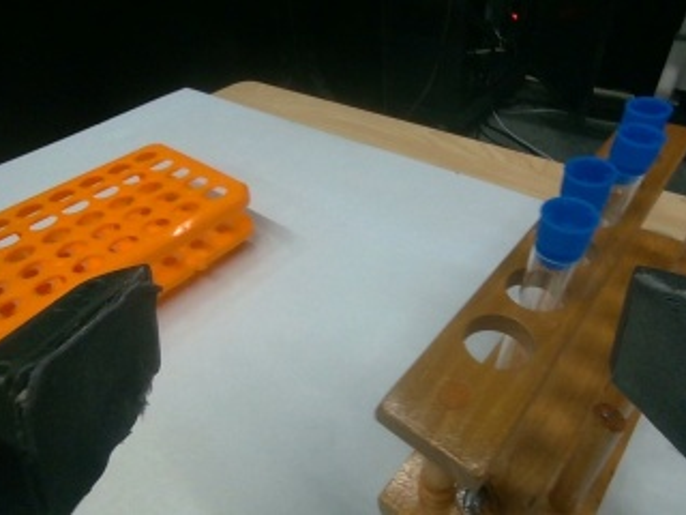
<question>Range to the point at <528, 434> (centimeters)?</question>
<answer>Somewhere near 20.3 cm.</answer>
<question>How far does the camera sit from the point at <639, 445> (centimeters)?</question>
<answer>About 21.0 cm.</answer>
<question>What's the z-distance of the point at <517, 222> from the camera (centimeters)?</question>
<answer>It's about 34.0 cm away.</answer>
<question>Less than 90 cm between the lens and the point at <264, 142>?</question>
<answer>yes</answer>
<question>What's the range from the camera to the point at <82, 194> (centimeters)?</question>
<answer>It's roughly 32.1 cm from the lens.</answer>
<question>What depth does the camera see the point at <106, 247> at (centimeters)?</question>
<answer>About 27.2 cm from the camera.</answer>
